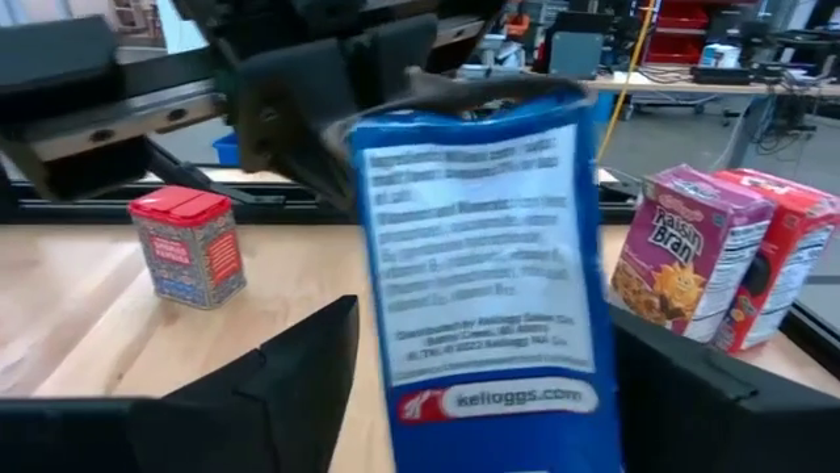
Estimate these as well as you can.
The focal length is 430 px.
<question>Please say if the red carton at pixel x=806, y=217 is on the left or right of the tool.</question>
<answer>right</answer>
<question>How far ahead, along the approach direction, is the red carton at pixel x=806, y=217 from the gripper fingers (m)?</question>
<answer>0.149</answer>
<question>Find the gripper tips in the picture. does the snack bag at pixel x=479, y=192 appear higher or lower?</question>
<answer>higher</answer>
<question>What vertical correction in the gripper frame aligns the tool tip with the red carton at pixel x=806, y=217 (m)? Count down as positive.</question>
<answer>0.022</answer>
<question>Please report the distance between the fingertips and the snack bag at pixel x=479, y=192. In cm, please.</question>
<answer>4.8</answer>
